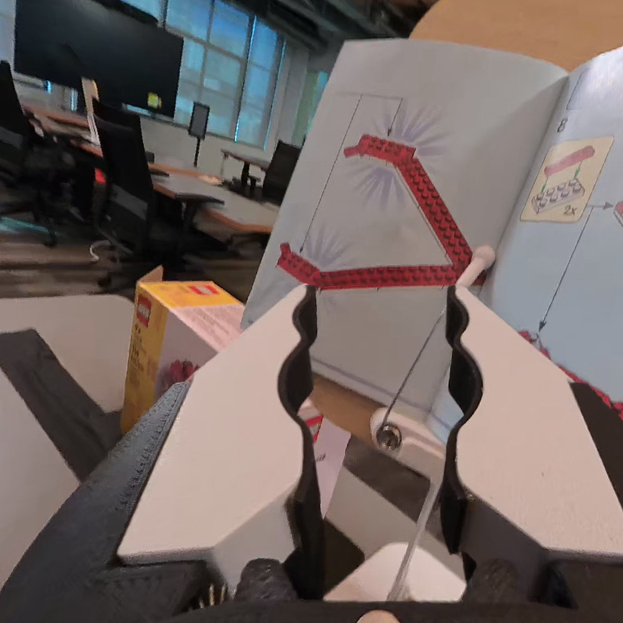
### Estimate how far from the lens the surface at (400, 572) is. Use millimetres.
251

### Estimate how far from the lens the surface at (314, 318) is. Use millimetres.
131

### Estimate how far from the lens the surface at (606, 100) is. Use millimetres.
161

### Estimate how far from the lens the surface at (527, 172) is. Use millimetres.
185

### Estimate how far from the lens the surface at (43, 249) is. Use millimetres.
3190

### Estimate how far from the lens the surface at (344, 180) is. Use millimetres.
234

